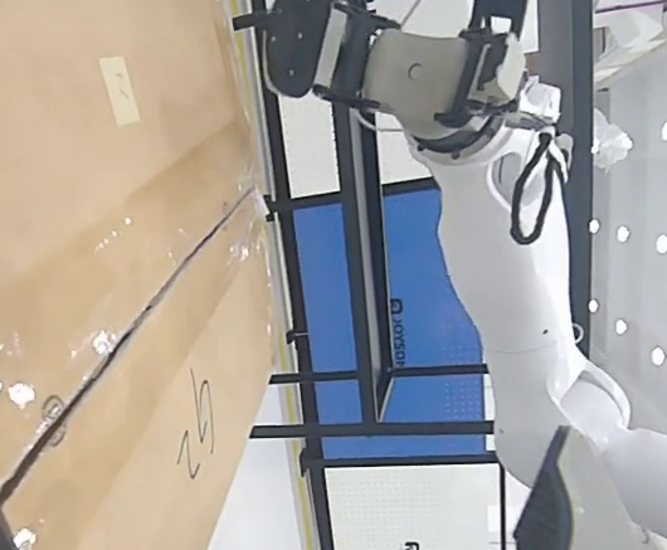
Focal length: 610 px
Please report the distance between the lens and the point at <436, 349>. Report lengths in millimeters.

Roughly 3319 mm.

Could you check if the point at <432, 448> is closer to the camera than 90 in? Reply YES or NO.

NO

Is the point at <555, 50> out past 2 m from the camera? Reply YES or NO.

NO

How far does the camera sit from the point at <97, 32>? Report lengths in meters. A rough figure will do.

Approximately 0.20 m.

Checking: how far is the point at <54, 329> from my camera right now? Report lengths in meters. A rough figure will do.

About 0.15 m from the camera.

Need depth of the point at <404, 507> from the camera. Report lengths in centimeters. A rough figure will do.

The point at <404, 507> sits about 339 cm away.

